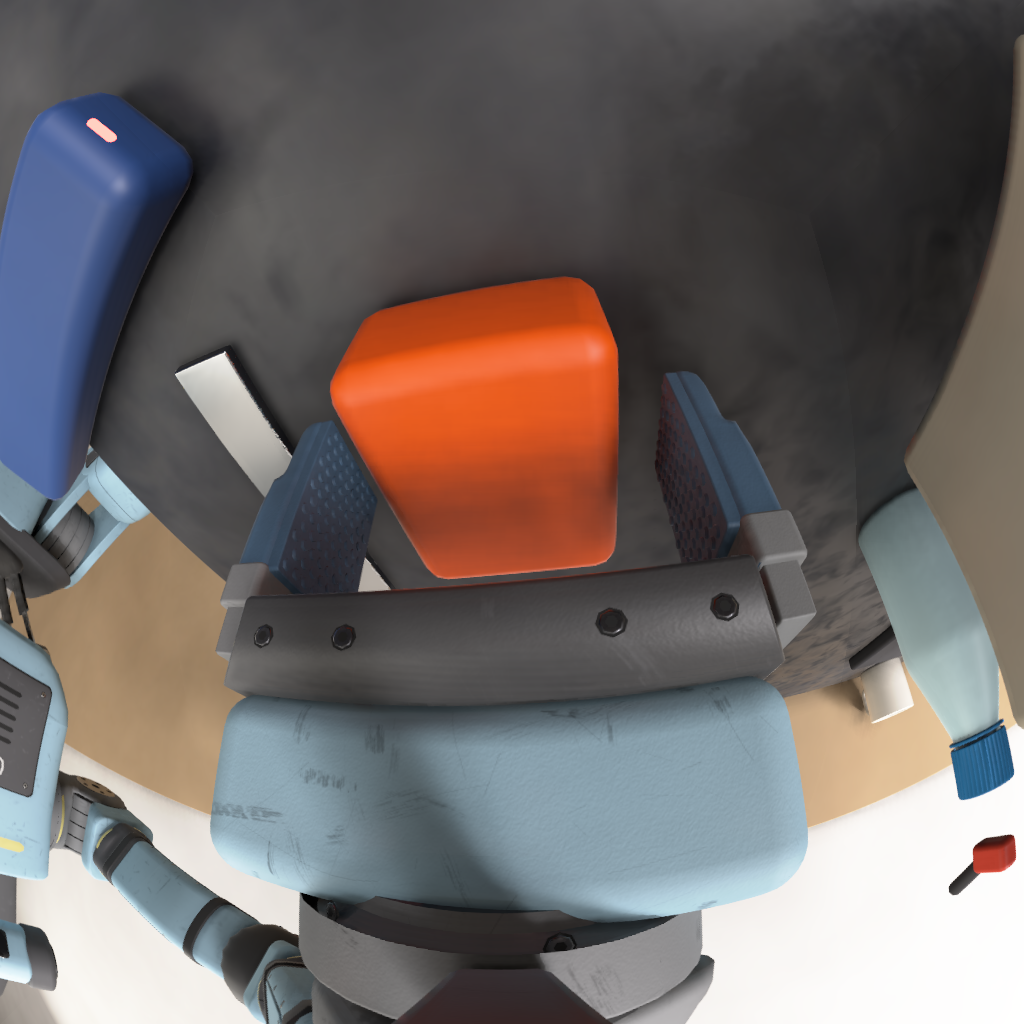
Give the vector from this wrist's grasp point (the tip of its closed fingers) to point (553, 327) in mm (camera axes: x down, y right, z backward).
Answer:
(-17, 12, 44)

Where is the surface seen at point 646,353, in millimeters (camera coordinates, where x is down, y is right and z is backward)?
(-50, 42, -128)

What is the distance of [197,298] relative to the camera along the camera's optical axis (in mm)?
103

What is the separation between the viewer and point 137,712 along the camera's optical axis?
74.6cm

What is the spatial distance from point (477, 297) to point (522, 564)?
84 mm

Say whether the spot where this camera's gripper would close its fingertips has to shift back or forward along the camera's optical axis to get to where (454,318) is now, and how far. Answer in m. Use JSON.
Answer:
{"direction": "back", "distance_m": 0.034}

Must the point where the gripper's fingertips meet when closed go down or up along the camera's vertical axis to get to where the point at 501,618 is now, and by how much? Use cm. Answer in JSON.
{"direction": "down", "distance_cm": 3.7}

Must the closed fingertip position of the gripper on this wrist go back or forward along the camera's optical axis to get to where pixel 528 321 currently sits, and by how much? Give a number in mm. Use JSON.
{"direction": "back", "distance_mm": 41}

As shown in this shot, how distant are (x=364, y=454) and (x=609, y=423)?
0.199 feet

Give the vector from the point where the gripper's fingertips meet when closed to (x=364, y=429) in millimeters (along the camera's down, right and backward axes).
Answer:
(2, -31, 32)

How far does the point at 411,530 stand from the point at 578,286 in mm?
84

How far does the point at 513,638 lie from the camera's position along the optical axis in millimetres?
63

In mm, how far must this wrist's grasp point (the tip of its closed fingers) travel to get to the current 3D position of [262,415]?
88

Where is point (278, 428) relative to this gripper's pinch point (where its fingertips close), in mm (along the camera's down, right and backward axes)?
(-10, -84, -17)

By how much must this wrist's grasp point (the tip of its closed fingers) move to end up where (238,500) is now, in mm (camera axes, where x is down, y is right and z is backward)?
(16, -128, -52)

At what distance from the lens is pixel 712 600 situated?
0.061 m

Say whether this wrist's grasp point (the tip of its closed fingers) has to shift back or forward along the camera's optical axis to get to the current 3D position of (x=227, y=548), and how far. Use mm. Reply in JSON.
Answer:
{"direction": "forward", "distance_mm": 85}

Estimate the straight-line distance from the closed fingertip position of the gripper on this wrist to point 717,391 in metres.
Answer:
0.078

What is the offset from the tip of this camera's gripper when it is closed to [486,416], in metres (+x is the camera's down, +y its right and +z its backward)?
(0.000, -0.003, 0.034)

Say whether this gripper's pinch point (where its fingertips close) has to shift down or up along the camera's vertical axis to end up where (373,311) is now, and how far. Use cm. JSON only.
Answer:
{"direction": "up", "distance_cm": 3.8}
